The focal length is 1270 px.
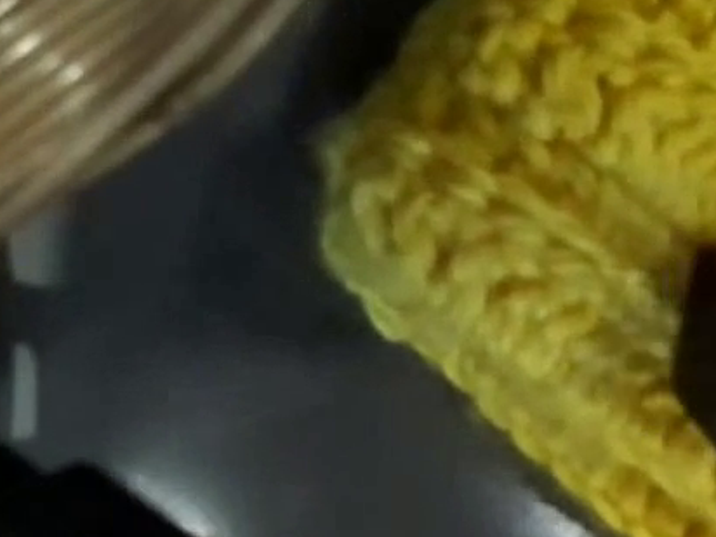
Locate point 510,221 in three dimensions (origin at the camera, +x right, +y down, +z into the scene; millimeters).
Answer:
(17, -6, 157)

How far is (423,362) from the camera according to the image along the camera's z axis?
180 millimetres

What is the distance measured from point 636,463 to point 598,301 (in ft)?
0.069

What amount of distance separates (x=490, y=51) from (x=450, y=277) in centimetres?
2.7

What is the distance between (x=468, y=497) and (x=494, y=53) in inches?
2.49

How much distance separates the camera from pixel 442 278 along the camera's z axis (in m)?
0.159

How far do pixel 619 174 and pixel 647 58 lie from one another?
0.045 feet

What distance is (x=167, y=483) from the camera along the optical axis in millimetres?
169

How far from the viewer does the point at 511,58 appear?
0.511ft

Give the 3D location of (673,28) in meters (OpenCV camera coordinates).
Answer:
(0.036, -0.028, 0.156)

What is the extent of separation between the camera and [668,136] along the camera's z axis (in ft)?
0.510

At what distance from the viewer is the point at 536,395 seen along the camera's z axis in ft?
0.547

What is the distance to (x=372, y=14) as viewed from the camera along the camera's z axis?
17.2cm

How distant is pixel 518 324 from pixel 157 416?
0.047 meters

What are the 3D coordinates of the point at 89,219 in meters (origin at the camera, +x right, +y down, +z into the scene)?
(-0.034, -0.006, 0.162)

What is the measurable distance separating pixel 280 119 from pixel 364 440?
0.045 metres

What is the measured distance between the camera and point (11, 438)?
0.529 feet

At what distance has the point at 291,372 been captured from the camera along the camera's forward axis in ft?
0.569
